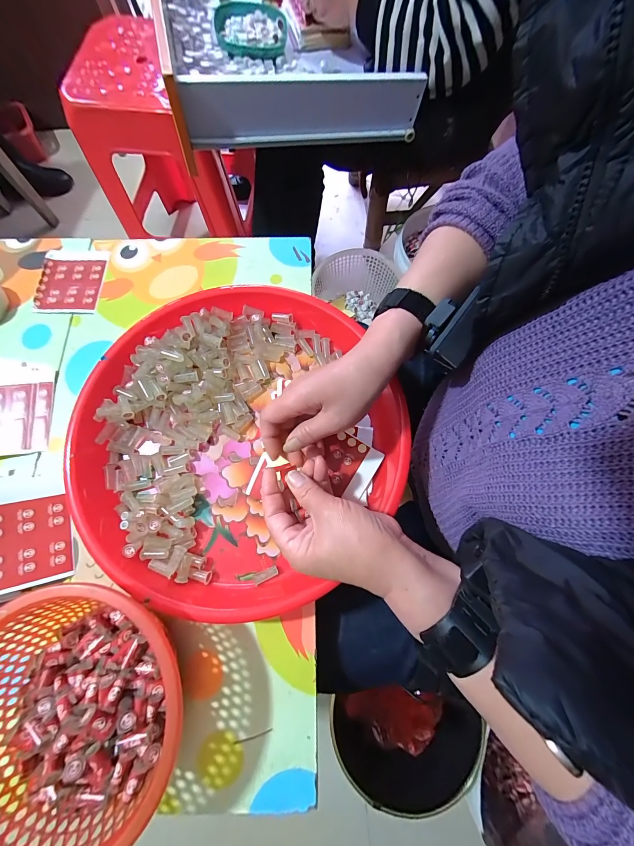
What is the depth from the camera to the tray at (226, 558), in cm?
32.4
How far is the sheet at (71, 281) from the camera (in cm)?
40.7
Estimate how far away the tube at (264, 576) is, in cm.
29.9
